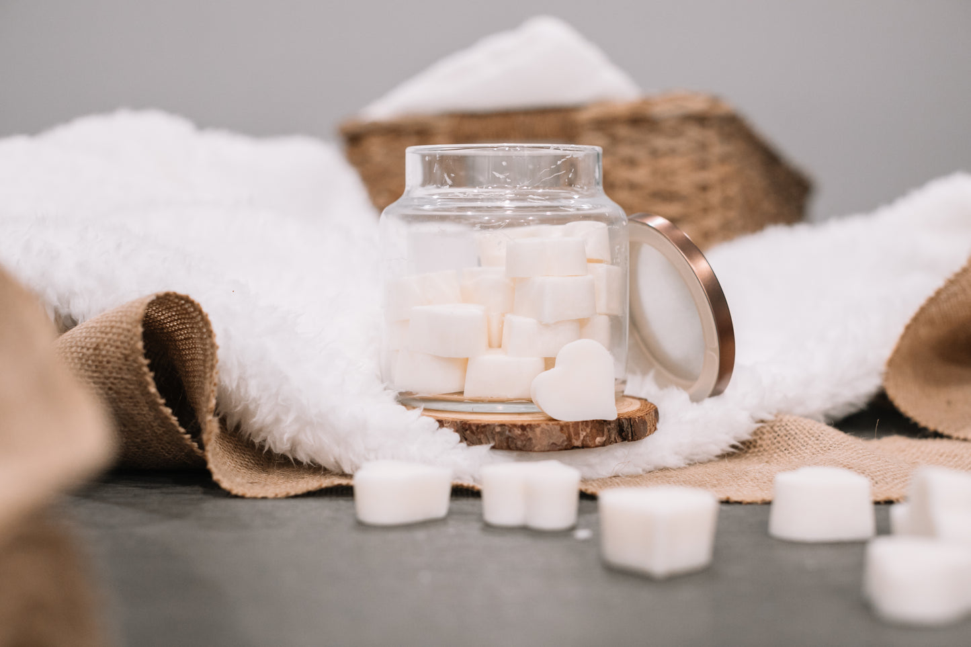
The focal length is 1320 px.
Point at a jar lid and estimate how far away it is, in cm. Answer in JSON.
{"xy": [678, 309], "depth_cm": 56.0}
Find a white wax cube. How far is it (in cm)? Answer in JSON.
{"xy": [657, 529], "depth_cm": 39.3}
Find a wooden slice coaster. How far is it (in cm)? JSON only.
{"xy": [551, 428], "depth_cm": 48.7}
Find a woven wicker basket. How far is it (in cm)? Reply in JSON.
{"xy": [636, 147], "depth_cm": 95.8}
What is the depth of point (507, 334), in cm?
50.3
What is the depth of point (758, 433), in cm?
56.1
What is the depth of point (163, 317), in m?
0.488
